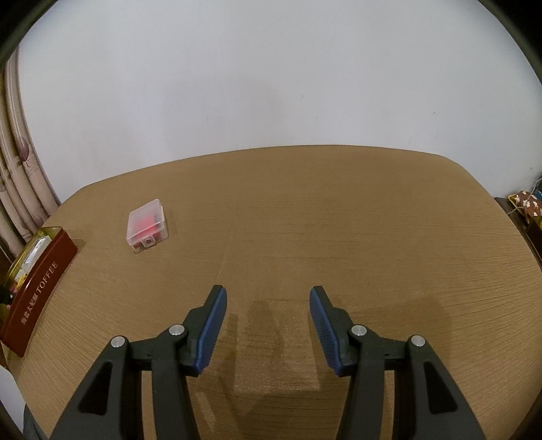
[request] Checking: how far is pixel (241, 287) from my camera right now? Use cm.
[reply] approximately 17.9 cm
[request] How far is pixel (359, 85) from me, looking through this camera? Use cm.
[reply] approximately 28.3 cm
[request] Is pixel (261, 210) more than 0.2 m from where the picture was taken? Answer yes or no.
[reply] yes
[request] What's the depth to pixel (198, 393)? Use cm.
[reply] approximately 11.4 cm
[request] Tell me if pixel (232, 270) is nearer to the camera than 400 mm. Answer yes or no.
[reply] yes
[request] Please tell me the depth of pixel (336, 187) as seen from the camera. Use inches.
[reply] approximately 10.7 in
